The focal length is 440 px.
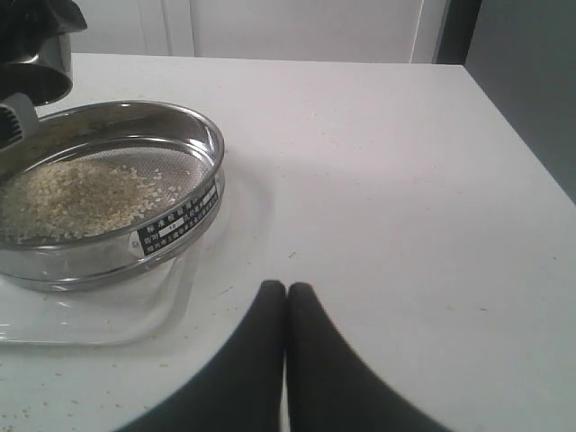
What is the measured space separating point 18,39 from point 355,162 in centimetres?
30.9

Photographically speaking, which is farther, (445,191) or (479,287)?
(445,191)

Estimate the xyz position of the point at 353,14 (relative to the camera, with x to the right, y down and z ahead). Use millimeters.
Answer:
(113, -307, 756)

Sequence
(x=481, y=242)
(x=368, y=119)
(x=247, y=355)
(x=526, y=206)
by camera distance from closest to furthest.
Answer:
(x=247, y=355) → (x=481, y=242) → (x=526, y=206) → (x=368, y=119)

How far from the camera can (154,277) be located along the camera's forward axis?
1.084ft

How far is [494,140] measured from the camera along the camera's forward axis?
50.1 centimetres

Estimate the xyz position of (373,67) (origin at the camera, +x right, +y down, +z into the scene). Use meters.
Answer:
(0.131, -0.197, 0.677)

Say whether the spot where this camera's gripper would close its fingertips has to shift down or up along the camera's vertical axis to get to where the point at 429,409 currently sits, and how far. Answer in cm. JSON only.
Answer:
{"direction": "down", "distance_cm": 9.0}

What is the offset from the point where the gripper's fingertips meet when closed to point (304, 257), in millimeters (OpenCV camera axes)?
(15, 17, 233)

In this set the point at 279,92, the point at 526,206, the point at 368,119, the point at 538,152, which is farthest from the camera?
the point at 279,92

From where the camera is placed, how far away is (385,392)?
0.071 meters

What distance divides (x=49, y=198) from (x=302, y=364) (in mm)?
375

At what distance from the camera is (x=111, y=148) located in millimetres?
448

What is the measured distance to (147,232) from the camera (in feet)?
0.982

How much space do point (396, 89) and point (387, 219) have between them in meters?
0.283

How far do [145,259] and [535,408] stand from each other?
0.260m

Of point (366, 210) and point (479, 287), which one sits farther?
point (366, 210)

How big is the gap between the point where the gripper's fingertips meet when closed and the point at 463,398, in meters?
0.196

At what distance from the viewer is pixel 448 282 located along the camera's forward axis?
334 mm

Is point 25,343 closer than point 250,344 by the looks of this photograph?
No

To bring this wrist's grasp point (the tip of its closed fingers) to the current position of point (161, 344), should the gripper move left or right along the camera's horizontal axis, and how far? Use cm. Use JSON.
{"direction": "left", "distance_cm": 8.1}

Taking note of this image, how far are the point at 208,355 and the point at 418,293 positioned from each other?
0.505ft

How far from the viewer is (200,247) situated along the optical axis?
362 mm

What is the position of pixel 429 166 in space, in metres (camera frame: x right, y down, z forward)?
(0.147, -0.030, 0.458)

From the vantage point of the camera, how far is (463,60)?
0.756 meters

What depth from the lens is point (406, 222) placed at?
38.8cm

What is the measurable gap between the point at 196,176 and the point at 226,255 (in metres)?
0.100
